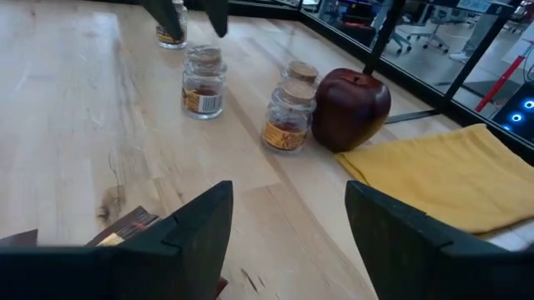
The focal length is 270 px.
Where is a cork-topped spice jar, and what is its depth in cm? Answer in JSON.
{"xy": [299, 71], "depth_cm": 25.4}
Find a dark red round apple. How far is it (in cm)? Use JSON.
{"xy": [353, 98], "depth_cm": 22.4}
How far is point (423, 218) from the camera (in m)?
0.071
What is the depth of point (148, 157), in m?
0.211
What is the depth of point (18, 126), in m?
0.207
